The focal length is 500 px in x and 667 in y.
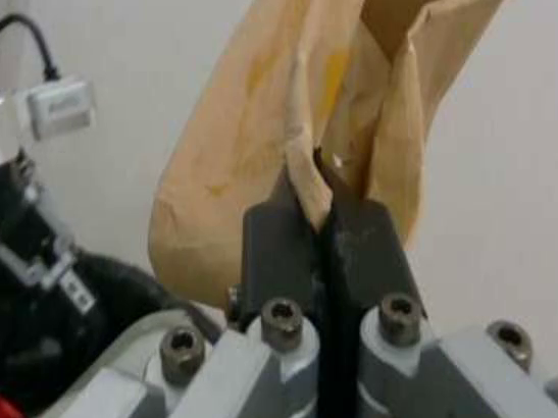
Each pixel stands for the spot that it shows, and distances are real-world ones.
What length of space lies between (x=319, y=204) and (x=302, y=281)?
0.020 meters

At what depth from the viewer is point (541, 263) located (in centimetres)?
53.4

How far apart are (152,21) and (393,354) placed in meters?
0.805

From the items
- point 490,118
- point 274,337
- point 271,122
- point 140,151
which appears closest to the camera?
point 274,337

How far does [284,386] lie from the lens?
8.7 cm

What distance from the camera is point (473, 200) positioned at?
0.567 m

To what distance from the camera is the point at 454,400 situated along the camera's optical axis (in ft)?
0.252

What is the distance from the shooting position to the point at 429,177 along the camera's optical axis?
587 millimetres

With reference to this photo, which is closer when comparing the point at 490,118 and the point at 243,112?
the point at 243,112

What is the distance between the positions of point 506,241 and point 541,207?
0.143 feet

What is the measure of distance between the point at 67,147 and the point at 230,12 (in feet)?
1.314

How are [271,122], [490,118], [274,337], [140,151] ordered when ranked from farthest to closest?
[140,151] → [490,118] → [271,122] → [274,337]

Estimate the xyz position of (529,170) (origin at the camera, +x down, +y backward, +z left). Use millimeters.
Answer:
(-31, -538, -267)

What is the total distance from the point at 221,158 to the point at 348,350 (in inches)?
2.49

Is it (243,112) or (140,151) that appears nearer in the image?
(243,112)

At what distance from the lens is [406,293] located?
99 mm

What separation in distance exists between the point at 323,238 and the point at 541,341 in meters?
0.506

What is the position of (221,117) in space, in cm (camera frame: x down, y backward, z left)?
(-2.1, -14.9, 1.7)

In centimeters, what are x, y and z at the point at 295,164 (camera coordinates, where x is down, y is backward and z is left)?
(-0.8, -11.9, -0.4)

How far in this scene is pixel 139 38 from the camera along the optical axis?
0.832 metres

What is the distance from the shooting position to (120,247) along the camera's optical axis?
856 mm

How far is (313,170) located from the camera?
0.392ft

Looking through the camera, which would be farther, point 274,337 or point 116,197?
point 116,197
